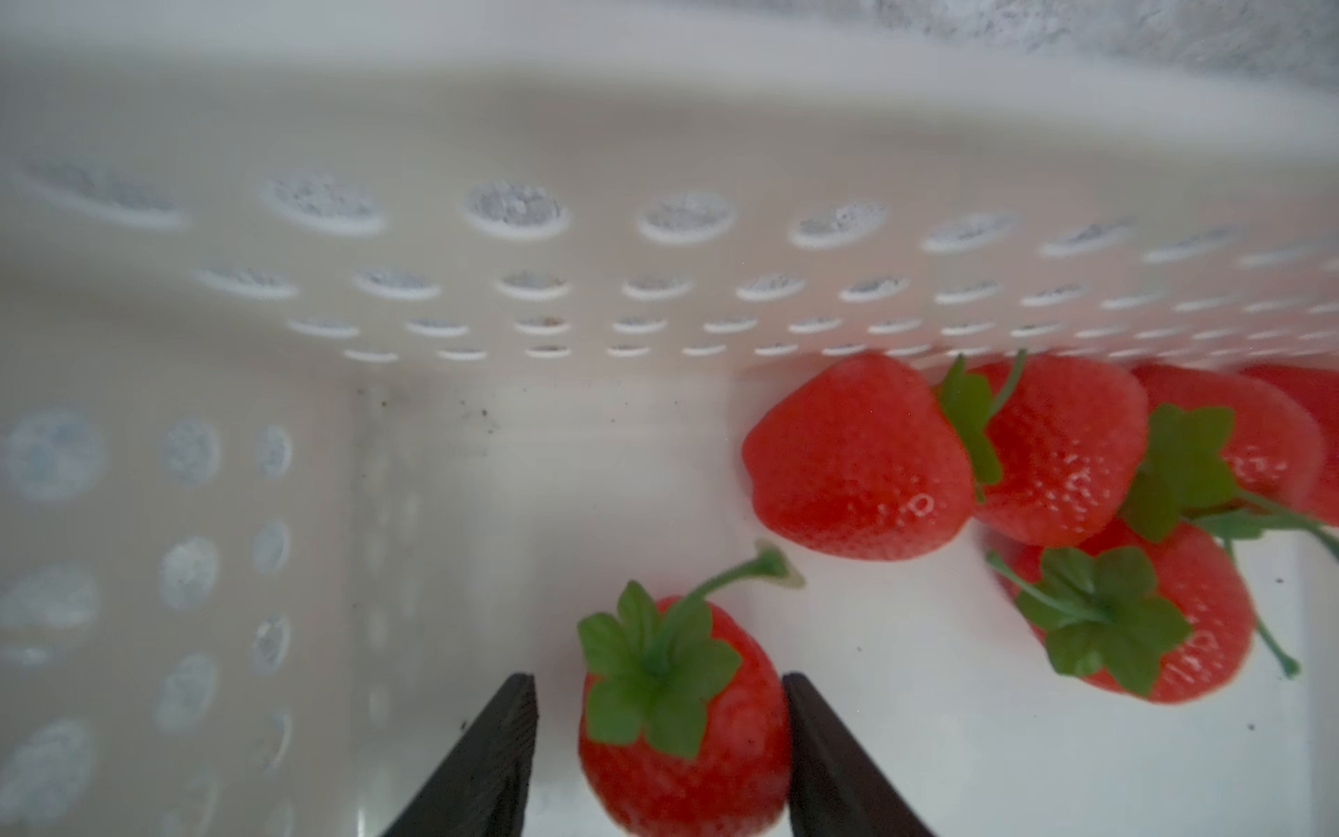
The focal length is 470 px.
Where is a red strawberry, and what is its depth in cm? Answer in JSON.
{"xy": [1067, 434], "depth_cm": 9.3}
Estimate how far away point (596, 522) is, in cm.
10.9
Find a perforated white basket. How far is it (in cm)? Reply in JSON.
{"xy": [425, 271], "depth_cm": 5.6}
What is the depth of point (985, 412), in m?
0.091
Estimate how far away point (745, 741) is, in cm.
7.7
